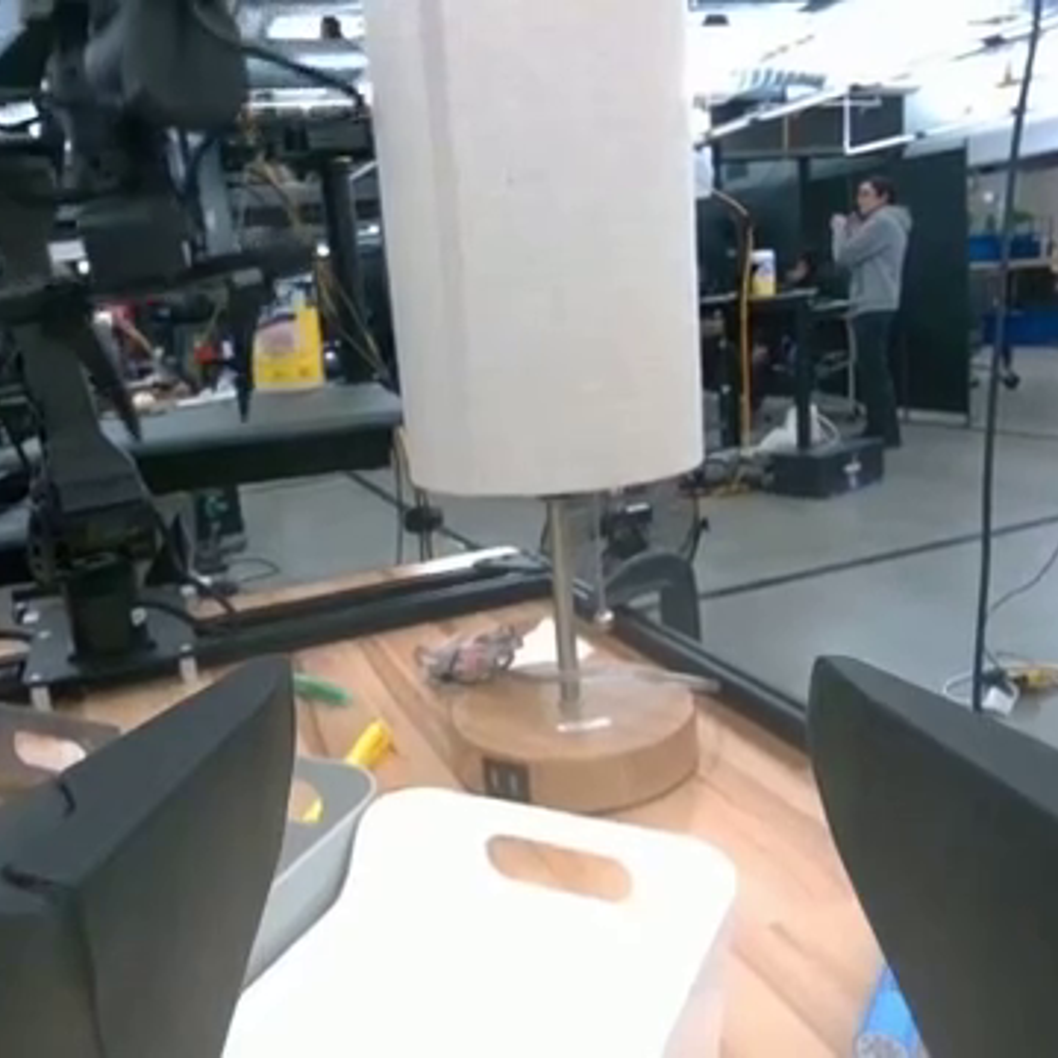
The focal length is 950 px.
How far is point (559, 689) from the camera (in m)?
0.546
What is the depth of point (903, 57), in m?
4.853
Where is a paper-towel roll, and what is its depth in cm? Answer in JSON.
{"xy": [530, 113], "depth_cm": 38.9}
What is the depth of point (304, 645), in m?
0.786
